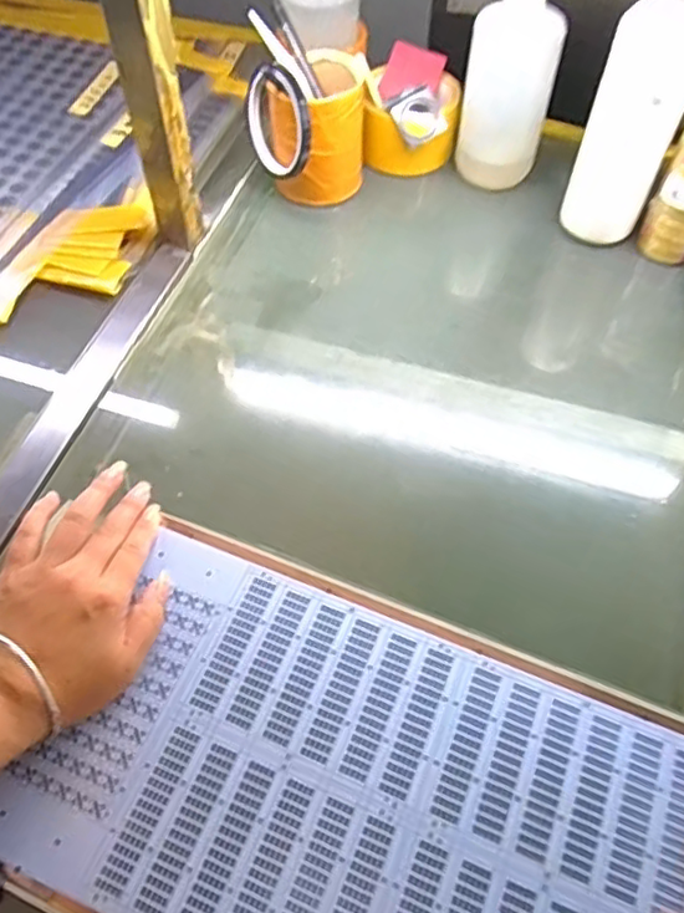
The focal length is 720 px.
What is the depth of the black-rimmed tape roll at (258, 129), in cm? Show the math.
Opposite edges: (271, 63), (284, 179)
Real size ≈ 10.3 cm
Size in pixels = √((284 − 271)² + (179 − 63)²) = 117 px
Distance = focal length × real size / size in pixels = 720 × 10.3 / 117 = 63.4 cm
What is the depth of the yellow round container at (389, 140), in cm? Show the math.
Opposite edges: (444, 72), (444, 165)
Real size ≈ 9.0 cm
Size in pixels = 165 − 72 = 93 px
Distance = focal length × real size / size in pixels = 720 × 9.0 / 93 = 69.7 cm
